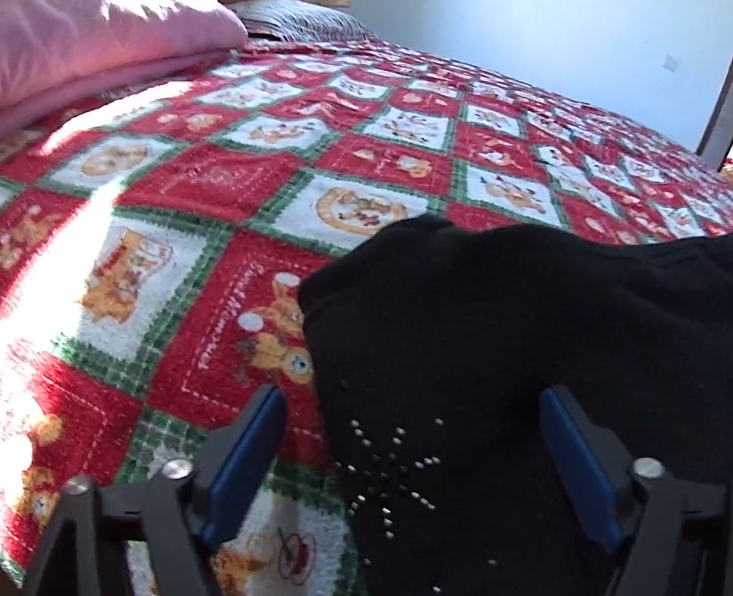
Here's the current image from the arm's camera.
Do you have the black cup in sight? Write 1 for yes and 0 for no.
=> 0
